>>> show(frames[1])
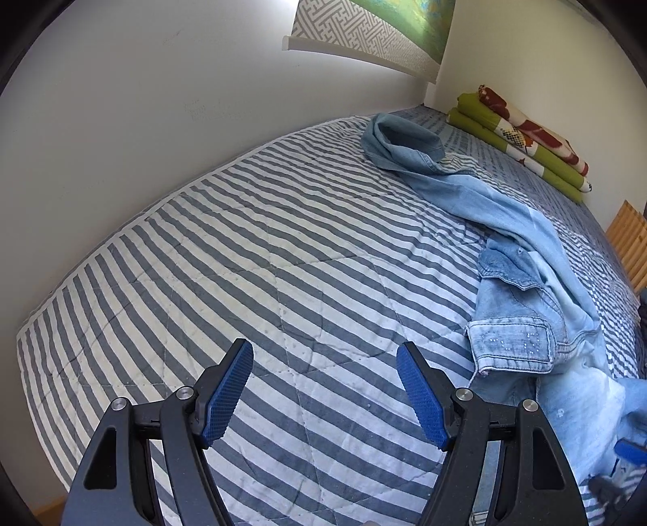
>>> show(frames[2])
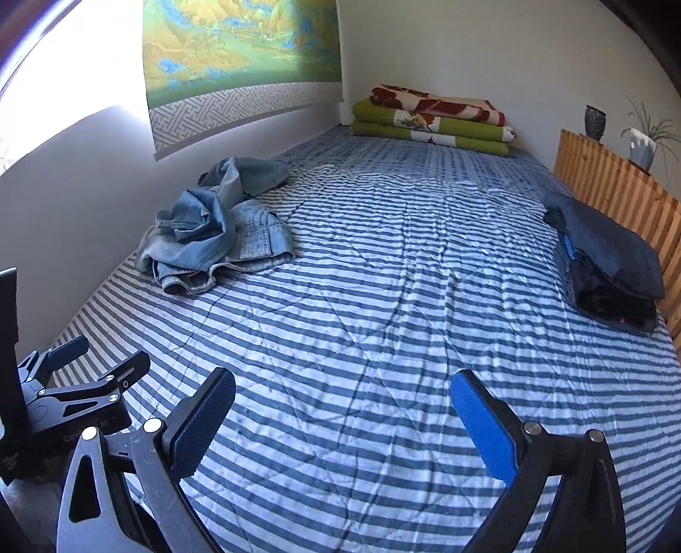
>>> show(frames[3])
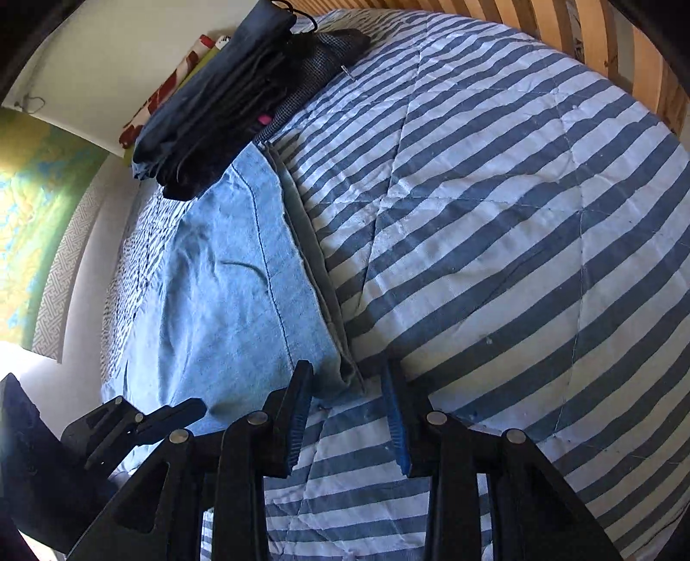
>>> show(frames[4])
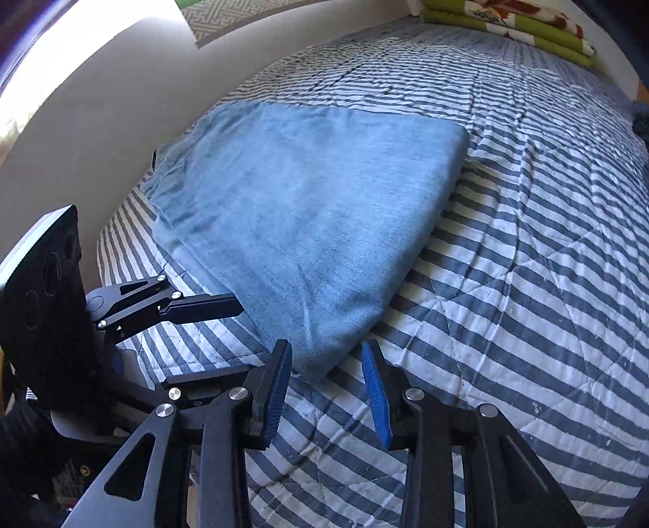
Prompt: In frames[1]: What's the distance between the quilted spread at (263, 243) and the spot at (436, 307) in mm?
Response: ~184 mm.

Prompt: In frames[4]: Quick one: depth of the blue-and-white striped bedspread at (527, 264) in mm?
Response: ~145 mm.

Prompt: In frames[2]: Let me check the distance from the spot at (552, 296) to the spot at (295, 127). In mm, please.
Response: ~1298 mm.

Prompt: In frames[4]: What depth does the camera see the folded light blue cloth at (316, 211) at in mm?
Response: ~215 mm.

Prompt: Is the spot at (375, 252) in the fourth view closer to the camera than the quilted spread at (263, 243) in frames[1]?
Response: Yes.

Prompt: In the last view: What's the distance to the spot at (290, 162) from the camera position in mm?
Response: ~258 mm.

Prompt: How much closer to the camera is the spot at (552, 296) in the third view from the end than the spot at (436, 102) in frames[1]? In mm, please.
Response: 855 mm.

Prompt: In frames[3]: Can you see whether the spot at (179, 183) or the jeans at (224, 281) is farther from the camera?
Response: The spot at (179, 183).

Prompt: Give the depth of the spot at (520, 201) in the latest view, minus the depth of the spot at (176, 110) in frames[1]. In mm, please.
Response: -74 mm.

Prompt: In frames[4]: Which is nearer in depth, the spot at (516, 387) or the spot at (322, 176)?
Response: The spot at (516, 387).

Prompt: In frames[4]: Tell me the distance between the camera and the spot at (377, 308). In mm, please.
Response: ~162 mm.

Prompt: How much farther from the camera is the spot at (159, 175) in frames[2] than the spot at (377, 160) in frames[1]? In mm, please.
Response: 185 mm.

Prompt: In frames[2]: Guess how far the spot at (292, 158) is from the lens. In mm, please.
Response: ~959 mm.

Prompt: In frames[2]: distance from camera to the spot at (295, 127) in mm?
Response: ~1118 mm.

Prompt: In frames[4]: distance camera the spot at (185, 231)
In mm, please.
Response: ~267 mm.

